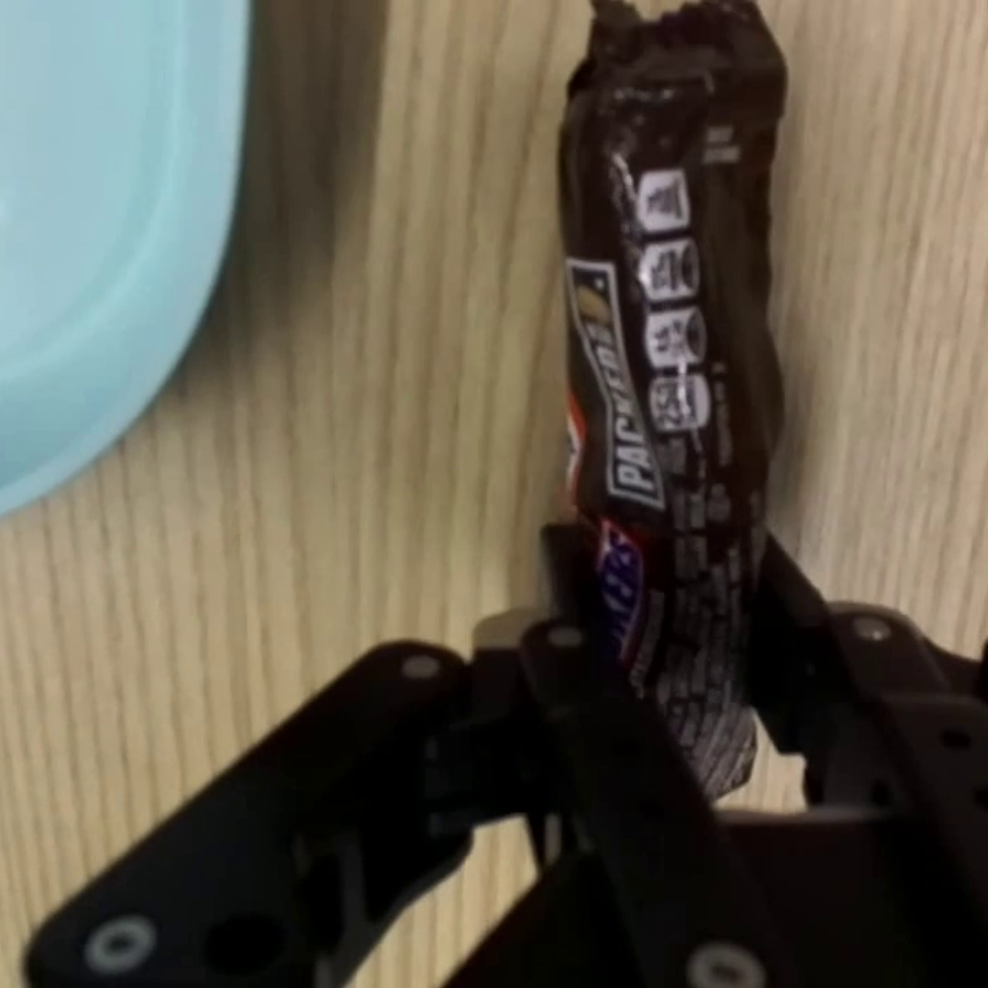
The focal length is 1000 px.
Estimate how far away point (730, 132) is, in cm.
12.2
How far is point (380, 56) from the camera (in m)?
0.15
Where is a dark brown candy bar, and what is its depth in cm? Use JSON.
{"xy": [677, 84], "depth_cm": 11.9}
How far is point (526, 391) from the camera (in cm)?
16.9
